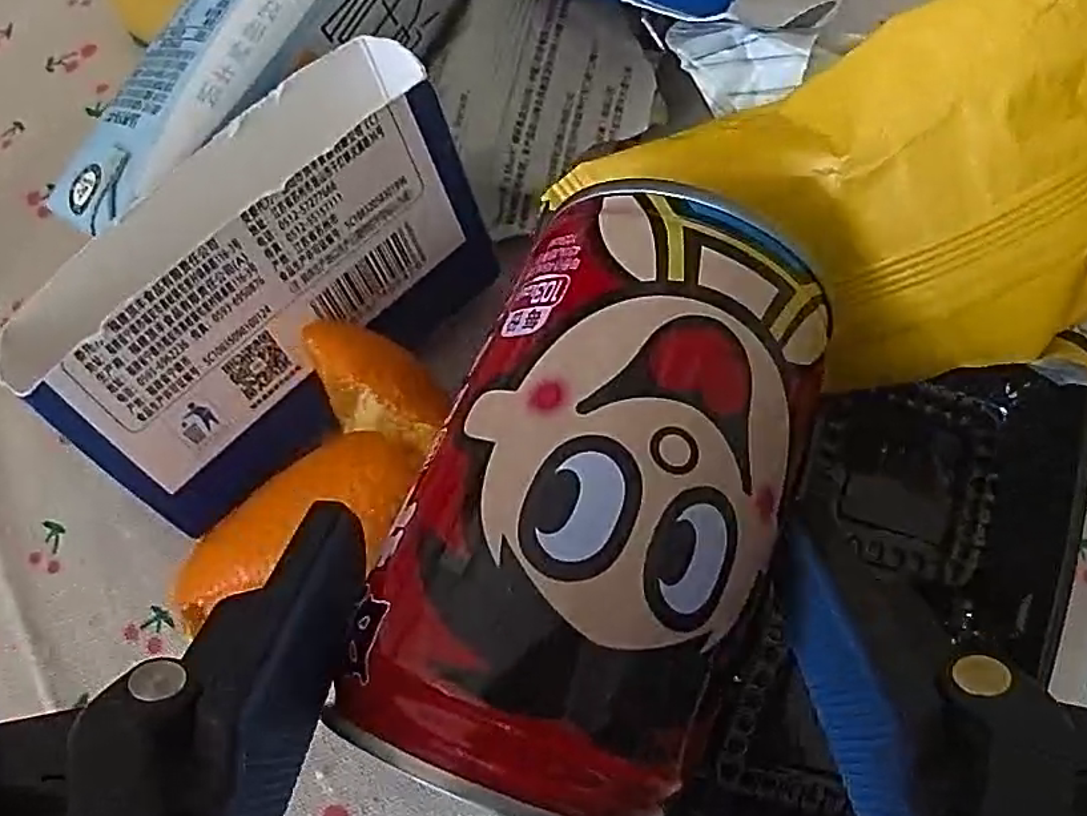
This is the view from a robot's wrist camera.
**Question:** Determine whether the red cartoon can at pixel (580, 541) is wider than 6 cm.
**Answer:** No.

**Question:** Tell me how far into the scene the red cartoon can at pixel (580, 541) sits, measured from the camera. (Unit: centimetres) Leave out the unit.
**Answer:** 8.7

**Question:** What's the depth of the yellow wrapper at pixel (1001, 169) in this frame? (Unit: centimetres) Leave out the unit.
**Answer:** 11.2

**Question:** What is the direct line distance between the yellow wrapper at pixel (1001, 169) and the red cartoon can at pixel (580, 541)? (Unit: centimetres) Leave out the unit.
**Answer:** 8.4

